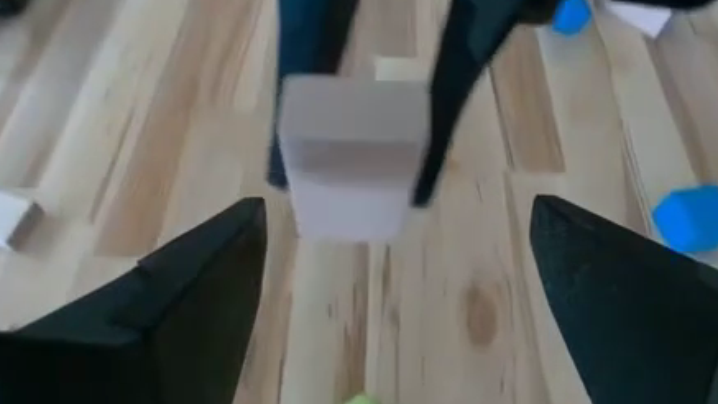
[INFO] the block at (x=352, y=156) left-right relation to gripper: Left.
[INFO] vertical aim offset for the block at (x=352, y=156), gripper frame: Up: 1.0 cm.
